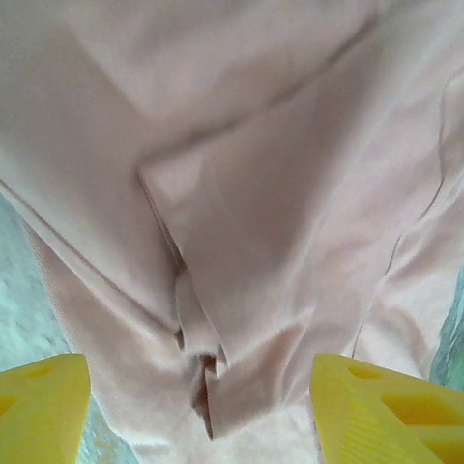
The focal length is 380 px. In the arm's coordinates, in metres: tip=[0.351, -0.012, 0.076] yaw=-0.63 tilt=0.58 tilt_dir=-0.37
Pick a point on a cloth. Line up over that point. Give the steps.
Cloth: at (248, 193)
Going straight down, the gripper lands at: (109, 281)
Gap right in the picture ≈ 0.061 m
Gap up in the picture ≈ 0.028 m
Picture right, in the arm's axes = (cos(yaw), sin(yaw)) = (cos(-0.63), sin(-0.63)) = (0.808, -0.589)
Picture up, in the arm's axes = (-sin(yaw), cos(yaw)) = (0.589, 0.808)
Move = gap right × picture right + gap up × picture up = 0.061 × (0.808, -0.589) + 0.028 × (0.589, 0.808) = (0.066, -0.013) m
Target = tip + move = (0.351, -0.012) + (0.066, -0.013) = (0.417, -0.025) m
Length of the move = √(0.066² + (-0.013)²) = 0.067 m
Already lined up (within 0.02 m)? 0.067 ≥ 0.02, so no
